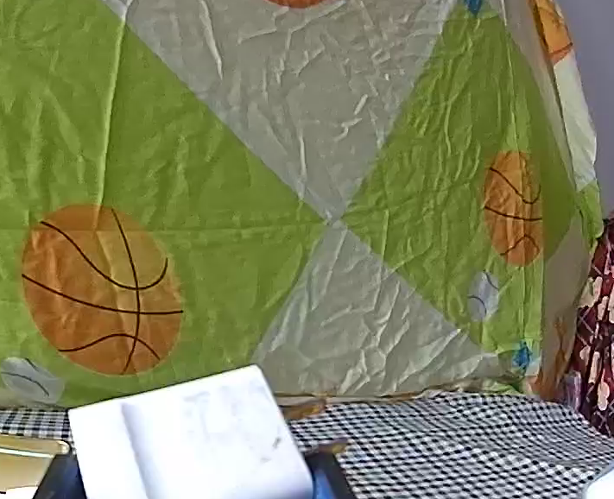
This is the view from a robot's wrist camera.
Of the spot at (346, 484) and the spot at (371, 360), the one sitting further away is the spot at (371, 360).
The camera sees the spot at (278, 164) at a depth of 53.7 centimeters.
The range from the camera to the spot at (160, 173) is 47.7 centimeters.
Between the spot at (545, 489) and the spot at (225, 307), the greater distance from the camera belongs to the spot at (225, 307).
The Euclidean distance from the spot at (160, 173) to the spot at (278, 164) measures 12.3 centimeters.
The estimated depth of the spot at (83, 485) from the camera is 9.5 centimeters.
